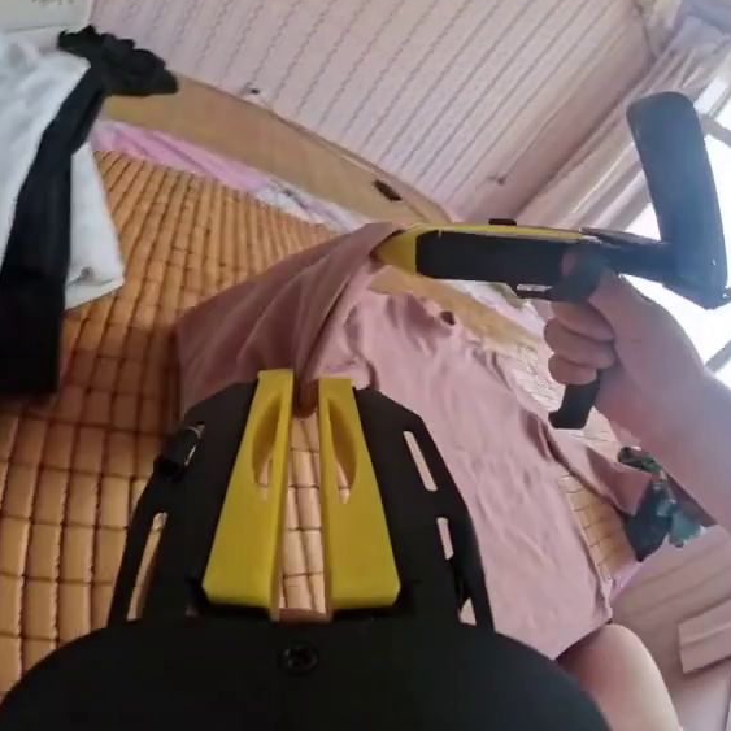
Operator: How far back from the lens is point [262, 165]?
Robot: About 31.3 inches.
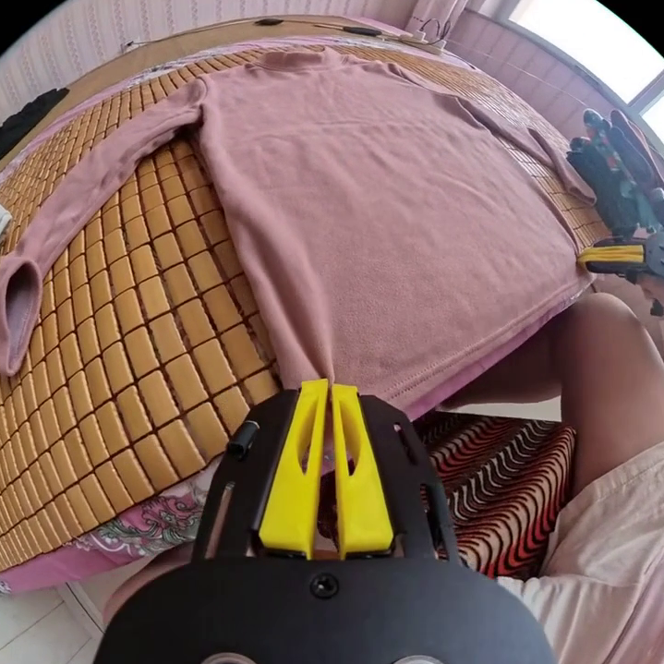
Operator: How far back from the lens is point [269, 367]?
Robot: About 6.8 inches.
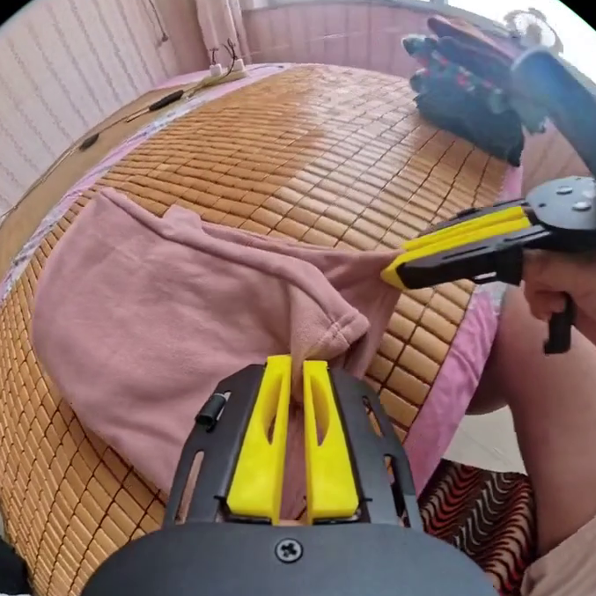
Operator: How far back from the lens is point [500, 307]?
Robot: About 9.3 inches.
